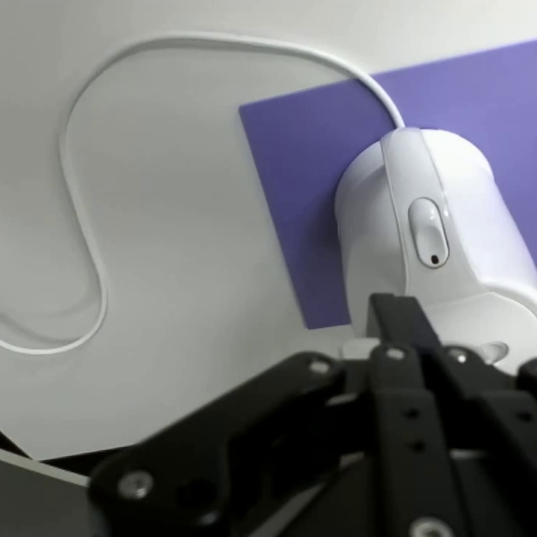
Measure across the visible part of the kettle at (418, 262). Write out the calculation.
Actual size: about 12.3 cm
Opposite edges: (345, 291), (515, 225)
Size in pixels = sqrt((515 - 345)^2 + (291 - 225)^2) = 182 px
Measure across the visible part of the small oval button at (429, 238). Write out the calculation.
Actual size: about 3.9 cm
Opposite edges: (418, 198), (437, 268)
Size in pixels = sqrt((437 - 418)^2 + (268 - 198)^2) = 73 px
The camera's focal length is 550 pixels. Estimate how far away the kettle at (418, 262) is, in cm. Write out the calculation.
Depth = focal length * actual size / size in pixels = 550 * 12.3 / 182 = 37.2 cm
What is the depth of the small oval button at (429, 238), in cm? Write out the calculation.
Depth = focal length * actual size / size in pixels = 550 * 3.9 / 73 = 29.4 cm
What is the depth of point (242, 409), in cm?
10.5
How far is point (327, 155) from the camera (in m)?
0.447
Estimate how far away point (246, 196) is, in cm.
47.5
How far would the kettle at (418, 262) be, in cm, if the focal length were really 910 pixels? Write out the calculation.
Depth = focal length * actual size / size in pixels = 910 * 12.3 / 182 = 61.5 cm
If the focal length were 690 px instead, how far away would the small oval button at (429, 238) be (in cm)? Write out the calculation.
Depth = focal length * actual size / size in pixels = 690 * 3.9 / 73 = 36.9 cm
